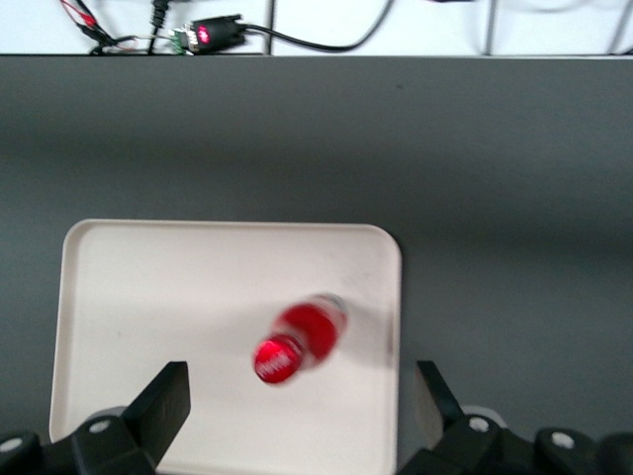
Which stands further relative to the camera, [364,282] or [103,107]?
[103,107]

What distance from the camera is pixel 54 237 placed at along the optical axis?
0.436 m

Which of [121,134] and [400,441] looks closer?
[400,441]

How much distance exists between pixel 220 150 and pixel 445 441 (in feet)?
1.272

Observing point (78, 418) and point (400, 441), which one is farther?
point (78, 418)

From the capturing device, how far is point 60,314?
0.421 m

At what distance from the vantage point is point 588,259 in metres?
0.368

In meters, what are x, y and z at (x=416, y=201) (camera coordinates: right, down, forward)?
(0.099, -0.038, 0.392)

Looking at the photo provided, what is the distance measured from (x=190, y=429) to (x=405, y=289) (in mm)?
270

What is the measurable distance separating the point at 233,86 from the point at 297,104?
0.249 ft

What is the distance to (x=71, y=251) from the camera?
42.8 centimetres

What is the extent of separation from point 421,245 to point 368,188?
0.264ft

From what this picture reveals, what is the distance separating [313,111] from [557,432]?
376 mm

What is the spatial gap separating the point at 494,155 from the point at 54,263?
49.7cm

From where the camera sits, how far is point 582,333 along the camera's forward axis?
1.192 feet

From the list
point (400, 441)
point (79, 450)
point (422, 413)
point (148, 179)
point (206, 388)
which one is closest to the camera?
point (79, 450)

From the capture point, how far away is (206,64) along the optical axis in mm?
430

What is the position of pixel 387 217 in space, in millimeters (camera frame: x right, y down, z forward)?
(68, -22, 394)

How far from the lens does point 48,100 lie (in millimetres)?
449

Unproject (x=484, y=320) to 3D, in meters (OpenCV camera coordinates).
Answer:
(0.161, 0.081, 0.375)

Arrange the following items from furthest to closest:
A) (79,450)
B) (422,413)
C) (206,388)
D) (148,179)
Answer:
(148,179), (206,388), (422,413), (79,450)

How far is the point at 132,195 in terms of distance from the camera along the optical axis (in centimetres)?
42.8

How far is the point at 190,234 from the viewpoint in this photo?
41.7 cm
